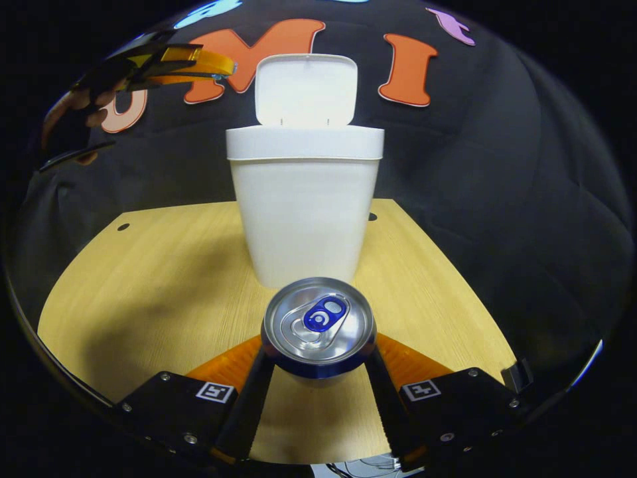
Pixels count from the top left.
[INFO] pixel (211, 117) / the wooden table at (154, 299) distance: 497 mm
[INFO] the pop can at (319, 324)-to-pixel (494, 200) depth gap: 378 mm
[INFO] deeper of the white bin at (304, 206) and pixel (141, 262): Pixel (141, 262)
